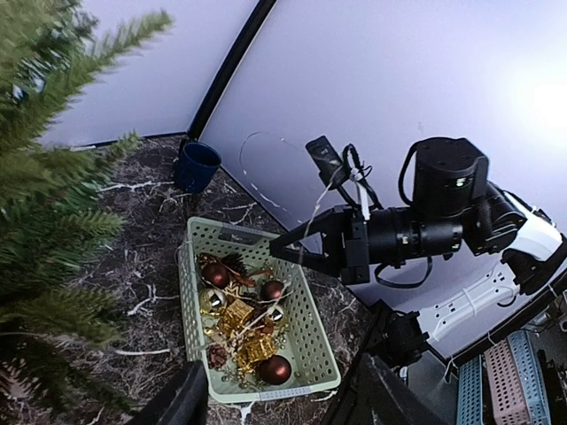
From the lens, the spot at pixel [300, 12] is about 0.653 meters away.
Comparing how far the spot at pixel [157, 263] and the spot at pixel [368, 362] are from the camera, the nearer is the spot at pixel [368, 362].
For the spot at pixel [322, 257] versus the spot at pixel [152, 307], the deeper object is the spot at pixel [152, 307].
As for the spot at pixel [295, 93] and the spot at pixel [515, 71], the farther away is the spot at pixel [295, 93].
